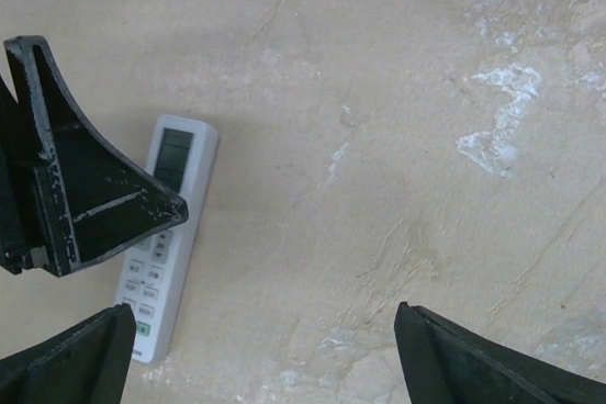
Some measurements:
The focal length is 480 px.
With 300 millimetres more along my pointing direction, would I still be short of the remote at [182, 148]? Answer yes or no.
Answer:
no
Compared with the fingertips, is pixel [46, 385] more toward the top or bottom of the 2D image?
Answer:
bottom
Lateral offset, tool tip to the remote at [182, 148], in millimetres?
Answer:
left by 51
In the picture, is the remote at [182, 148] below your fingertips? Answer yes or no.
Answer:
no
